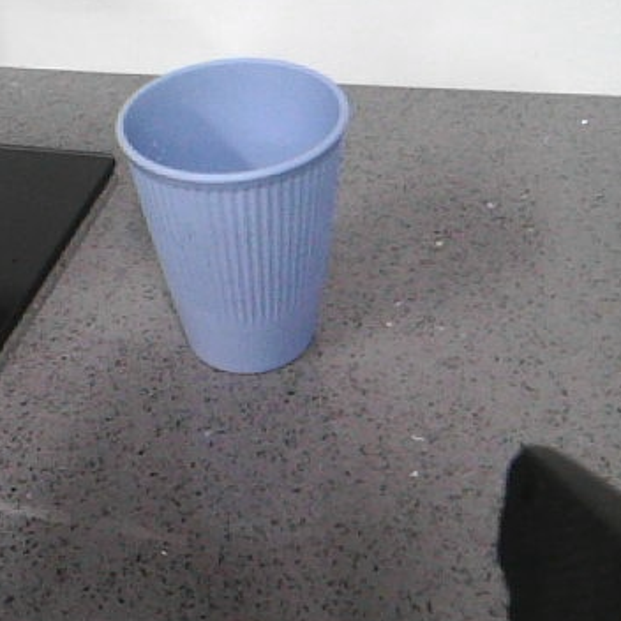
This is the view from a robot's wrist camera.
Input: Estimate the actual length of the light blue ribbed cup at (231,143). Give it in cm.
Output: Probably 11.9 centimetres.
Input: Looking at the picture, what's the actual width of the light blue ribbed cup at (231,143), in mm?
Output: roughly 69 millimetres
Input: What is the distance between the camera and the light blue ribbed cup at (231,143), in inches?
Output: Estimated at 13.7 inches.
